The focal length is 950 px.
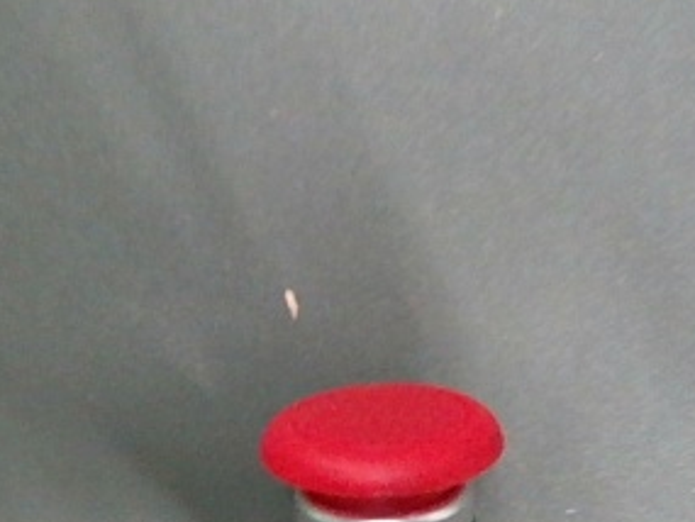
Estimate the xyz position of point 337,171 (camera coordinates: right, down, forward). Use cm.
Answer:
(-0.1, -1.6, 17.5)

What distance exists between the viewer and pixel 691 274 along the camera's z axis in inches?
6.88

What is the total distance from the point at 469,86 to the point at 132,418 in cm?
8.8

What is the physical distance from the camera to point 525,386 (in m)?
0.18

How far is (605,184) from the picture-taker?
0.17 m

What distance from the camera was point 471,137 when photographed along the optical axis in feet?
0.57

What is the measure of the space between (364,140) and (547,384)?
5.8 cm

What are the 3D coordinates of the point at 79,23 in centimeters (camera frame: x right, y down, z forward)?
(-4.7, -4.2, 17.4)

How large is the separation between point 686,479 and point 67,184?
0.426 ft

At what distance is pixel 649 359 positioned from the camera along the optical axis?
6.96 inches

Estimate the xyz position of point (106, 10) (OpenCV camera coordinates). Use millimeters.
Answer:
(-42, -44, 173)

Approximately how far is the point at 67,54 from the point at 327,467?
88 mm

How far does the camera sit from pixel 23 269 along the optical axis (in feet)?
0.59

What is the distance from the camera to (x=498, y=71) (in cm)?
17.2

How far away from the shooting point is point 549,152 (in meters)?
0.17

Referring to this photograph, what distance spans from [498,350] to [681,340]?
0.117 feet

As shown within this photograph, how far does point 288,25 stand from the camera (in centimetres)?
17.3
